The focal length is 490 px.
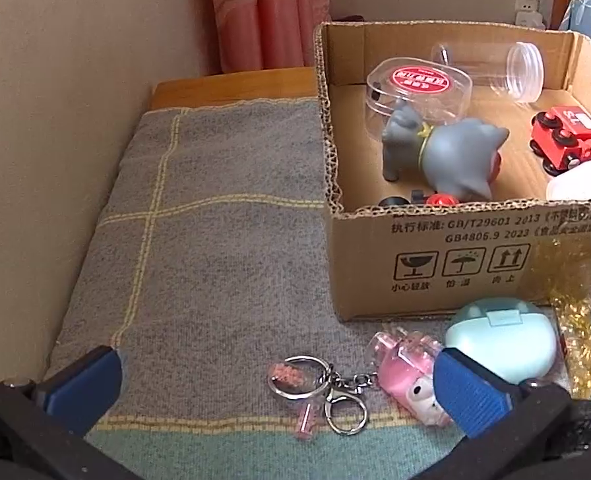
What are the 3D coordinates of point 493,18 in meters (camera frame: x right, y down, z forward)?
(0.616, -0.678, 1.321)

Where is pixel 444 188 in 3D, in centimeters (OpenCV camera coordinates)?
(8.6, -3.0, 27.5)

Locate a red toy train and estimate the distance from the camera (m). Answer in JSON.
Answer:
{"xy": [566, 132], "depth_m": 0.292}

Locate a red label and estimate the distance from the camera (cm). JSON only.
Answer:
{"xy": [418, 90], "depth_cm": 32.3}

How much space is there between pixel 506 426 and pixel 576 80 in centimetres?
43.2

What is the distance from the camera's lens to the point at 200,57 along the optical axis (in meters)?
0.69

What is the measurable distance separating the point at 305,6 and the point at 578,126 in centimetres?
58.8

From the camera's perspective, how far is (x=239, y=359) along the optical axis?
24.7cm

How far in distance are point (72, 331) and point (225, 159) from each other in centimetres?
16.8

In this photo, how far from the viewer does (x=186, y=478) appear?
20.3cm

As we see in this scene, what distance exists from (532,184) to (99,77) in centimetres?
32.7

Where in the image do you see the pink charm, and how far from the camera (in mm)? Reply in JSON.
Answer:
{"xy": [405, 374], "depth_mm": 211}

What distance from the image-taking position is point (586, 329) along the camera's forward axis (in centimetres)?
20.9

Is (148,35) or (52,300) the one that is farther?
(148,35)

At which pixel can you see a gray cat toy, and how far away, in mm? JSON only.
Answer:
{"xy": [445, 159], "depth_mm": 273}

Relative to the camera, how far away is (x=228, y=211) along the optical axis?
32.1cm

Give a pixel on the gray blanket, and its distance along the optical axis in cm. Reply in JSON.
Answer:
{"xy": [216, 222], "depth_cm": 31.6}

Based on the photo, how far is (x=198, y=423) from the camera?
22.3 cm

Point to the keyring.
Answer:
(322, 386)

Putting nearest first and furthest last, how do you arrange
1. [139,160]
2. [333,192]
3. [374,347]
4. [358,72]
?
[333,192] < [374,347] < [139,160] < [358,72]

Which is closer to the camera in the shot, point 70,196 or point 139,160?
point 70,196

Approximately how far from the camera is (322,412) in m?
0.23

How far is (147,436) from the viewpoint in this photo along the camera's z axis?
0.22 m
